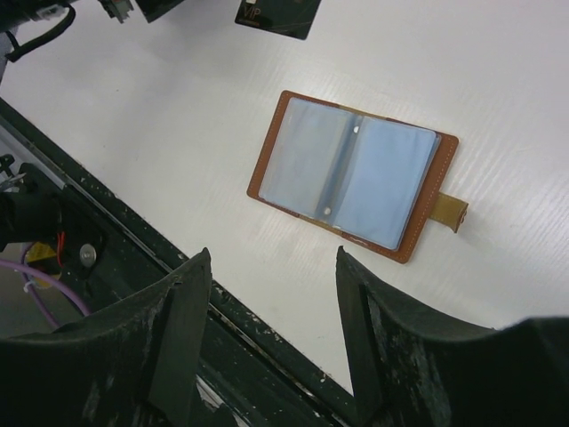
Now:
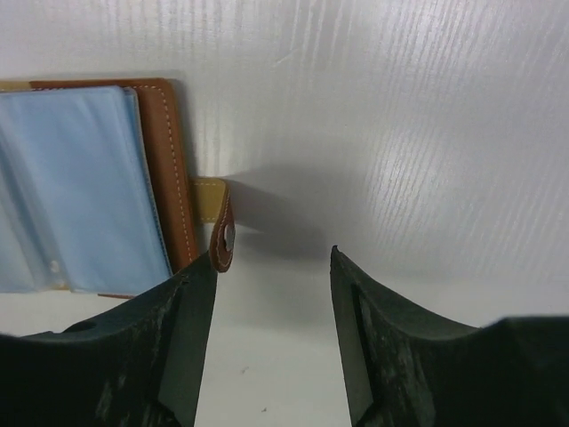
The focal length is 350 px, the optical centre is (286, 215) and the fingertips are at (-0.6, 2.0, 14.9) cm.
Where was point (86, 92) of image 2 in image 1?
[417, 129]
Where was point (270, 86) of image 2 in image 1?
[509, 161]
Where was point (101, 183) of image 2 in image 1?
[395, 176]
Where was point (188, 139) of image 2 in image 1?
[449, 173]
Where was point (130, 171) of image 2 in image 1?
[416, 176]
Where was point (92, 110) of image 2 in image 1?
[415, 139]
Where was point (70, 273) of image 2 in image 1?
[337, 216]
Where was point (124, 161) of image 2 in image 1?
[415, 168]
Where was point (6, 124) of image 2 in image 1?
[366, 131]
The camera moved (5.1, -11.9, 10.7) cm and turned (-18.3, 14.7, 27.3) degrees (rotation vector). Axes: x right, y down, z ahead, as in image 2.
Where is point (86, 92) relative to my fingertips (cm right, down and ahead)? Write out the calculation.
In image 1: (417, 129)
Lens distortion: small
Corrected for the turn = (417, 129) rotated by (18.3, -14.7, -27.3) degrees = (250, -31)
Shift in x = 250 - 86 = 164 px
Pixels from centre = 250 - 286 = -36 px
Depth = (focal length * move right - pixels from centre * move ahead) / shift = (350 * 5.1 - (-36) * 10.7) / 164 = (1785 - (-385.2)) / 164 = 2170.2 / 164 = 13.2 cm
Right of the camera: about -7.7 cm
Down from the camera: about -4.7 cm
Offset = (right, down, depth) - fingertips = (-7.7, -4.7, 13.2) - (-0.6, 2.0, 14.9) = (-7.1, -6.7, -1.7) cm
Between the fingers? no
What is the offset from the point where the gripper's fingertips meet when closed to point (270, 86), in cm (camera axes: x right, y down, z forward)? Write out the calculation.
In image 1: (509, 161)
Lens distortion: small
Corrected for the turn = (509, 161) rotated by (18.3, -14.7, -27.3) degrees = (348, -30)
Shift in y = -30 - 86 = -116 px
Pixels from centre = -30 - 215 = -245 px
Depth = (focal length * move down - pixels from centre * move ahead) / shift = (350 * (-11.9) - (-245) * 10.7) / (-116) = (-4165 - (-2621.5)) / (-116) = -1543.5 / (-116) = 13.3 cm
Right of the camera = (x - centre x) * depth / focal length = (270 - 286) * 13.3 / 350 = -0.6 cm
Down from the camera = (y - centre y) * depth / focal length = (86 - 215) * 13.3 / 350 = -4.9 cm
Offset = (right, down, depth) - fingertips = (-0.6, -4.9, 13.3) - (-0.6, 2.0, 14.9) = (0.0, -6.9, -1.6) cm
Between the fingers? no
